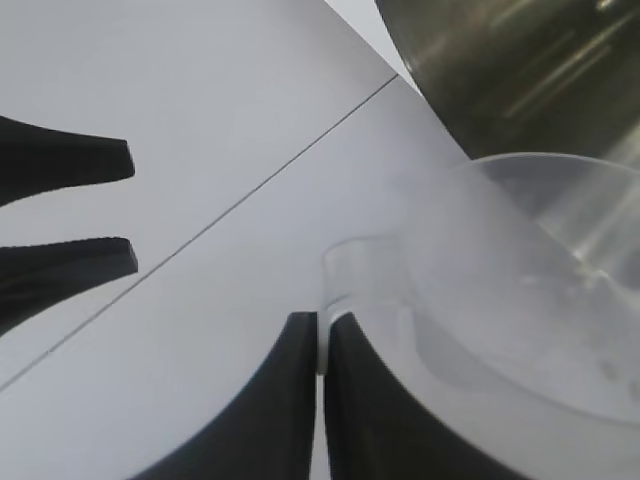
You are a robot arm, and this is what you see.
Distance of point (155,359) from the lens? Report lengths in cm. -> 49.1 centimetres
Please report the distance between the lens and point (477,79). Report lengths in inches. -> 8.9 inches
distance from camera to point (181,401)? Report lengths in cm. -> 47.9 centimetres
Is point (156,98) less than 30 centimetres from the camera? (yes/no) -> No
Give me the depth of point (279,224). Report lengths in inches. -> 20.5 inches
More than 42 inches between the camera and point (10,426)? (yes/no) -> No
